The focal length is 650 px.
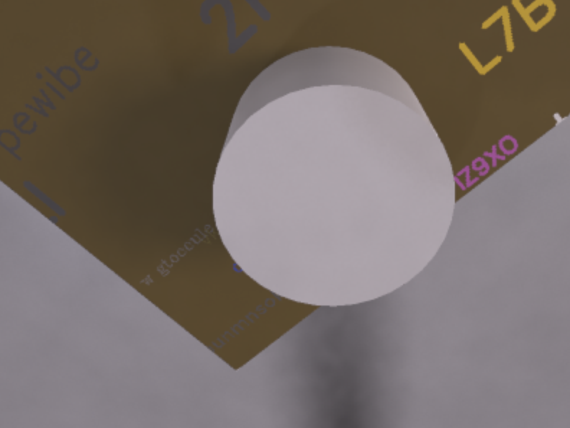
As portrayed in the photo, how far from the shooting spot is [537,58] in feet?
0.572

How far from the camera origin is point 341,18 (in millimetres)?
172

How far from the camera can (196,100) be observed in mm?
183

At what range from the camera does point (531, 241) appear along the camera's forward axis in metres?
0.279

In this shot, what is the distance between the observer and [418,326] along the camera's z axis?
0.300 metres

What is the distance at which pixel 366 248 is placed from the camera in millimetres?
156

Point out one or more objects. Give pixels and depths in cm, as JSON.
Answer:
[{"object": "cylinder", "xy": [331, 179], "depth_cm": 14.9}]
